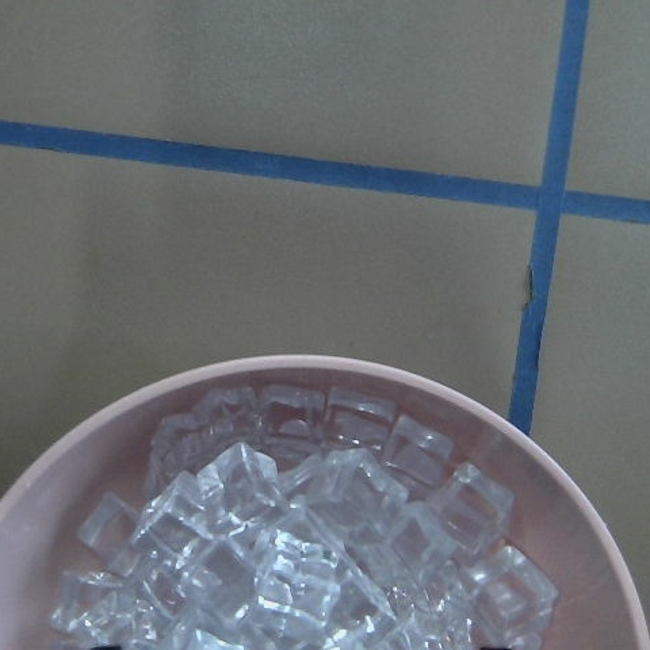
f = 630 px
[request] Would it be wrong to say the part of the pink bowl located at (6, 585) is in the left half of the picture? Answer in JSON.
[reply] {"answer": "no"}
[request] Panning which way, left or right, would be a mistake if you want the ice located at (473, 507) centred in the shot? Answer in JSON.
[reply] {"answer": "left"}
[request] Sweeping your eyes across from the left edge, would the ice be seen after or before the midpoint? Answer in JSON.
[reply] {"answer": "after"}
